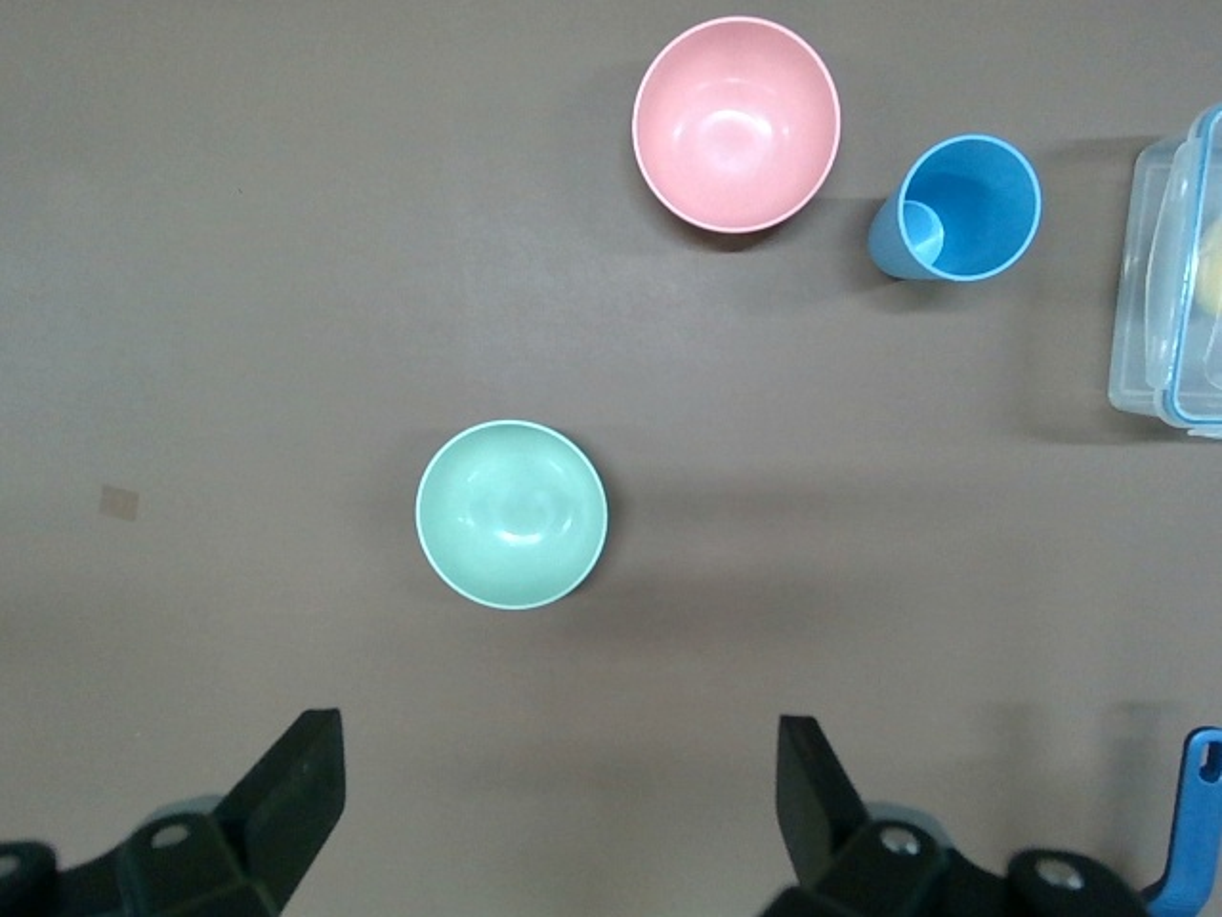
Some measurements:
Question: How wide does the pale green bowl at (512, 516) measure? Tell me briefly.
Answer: Somewhere near 13.7 cm.

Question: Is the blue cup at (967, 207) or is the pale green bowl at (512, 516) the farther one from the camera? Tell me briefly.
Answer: The pale green bowl is further away.

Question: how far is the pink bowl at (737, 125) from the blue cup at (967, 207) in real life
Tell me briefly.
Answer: It comes to 16.5 cm.

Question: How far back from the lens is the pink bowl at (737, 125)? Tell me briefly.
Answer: Its depth is about 51.4 cm.

